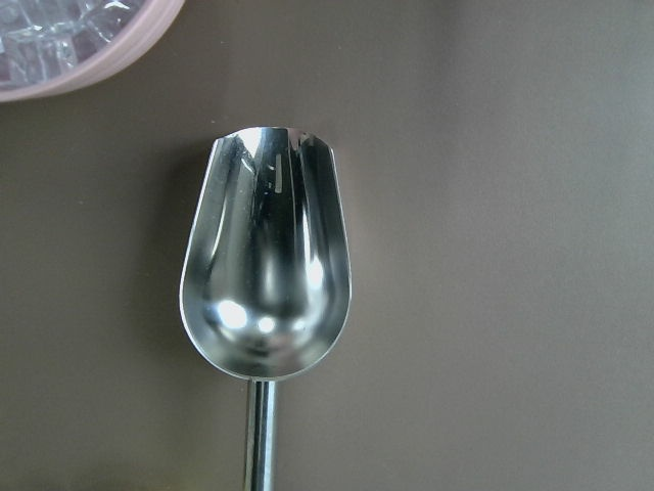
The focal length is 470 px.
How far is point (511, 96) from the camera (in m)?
0.290
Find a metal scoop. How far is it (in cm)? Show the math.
Pixel: (264, 292)
Opposite edges: (181, 308), (347, 308)
Size in pixels = 347 − 181 = 166 px
Physical size ≈ 9.5 cm
Depth = focal length × physical size / size in pixels = 470 × 9.5 / 166 = 26.9 cm
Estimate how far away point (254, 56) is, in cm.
28.8
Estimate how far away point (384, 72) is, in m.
0.289
